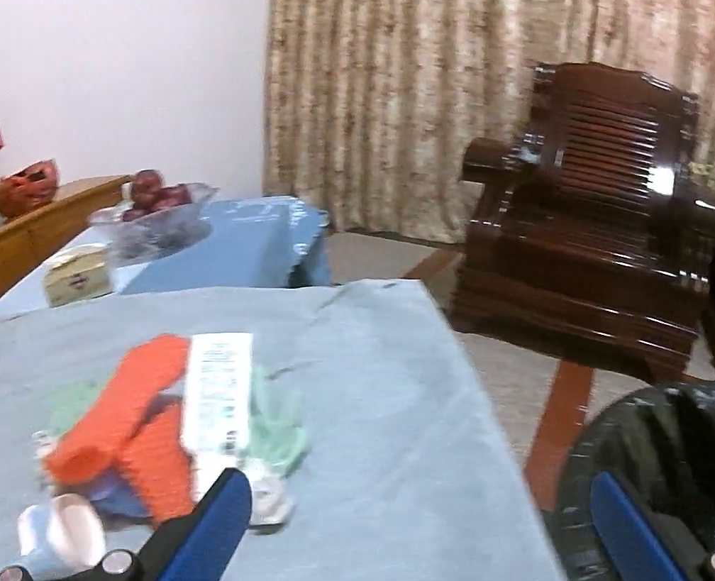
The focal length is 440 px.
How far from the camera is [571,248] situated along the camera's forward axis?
1.162 meters

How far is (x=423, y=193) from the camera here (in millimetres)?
2241

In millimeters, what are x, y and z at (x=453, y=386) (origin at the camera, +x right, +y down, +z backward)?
(79, 78, -346)

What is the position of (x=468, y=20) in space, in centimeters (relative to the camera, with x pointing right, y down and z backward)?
(47.4, -134.5, -179.6)

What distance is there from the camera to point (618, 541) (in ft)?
0.247

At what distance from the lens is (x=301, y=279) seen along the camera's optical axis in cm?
110.1

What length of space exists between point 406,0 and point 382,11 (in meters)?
0.137

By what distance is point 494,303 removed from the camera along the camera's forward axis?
1.335 metres

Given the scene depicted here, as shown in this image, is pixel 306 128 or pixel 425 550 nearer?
pixel 425 550

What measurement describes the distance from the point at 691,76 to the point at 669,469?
1895mm

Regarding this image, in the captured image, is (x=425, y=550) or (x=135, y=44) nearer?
(x=425, y=550)

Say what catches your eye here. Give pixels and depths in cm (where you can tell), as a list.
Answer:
- pale green wrapper (278, 423): 30.4 cm
- blue-grey tablecloth (349, 530): 24.4 cm
- blue cloth (250, 246): 76.4 cm
- small white cup (65, 533)
- small box (79, 278): 57.9 cm
- white printed box (218, 388): 30.3 cm

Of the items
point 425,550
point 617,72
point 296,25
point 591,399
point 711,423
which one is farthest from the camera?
point 296,25

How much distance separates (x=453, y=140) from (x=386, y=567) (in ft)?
6.939

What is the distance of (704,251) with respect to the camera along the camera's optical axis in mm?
973

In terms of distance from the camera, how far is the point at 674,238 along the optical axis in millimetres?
1125

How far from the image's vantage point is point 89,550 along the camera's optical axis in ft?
0.725

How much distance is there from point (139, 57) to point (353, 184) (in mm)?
1367
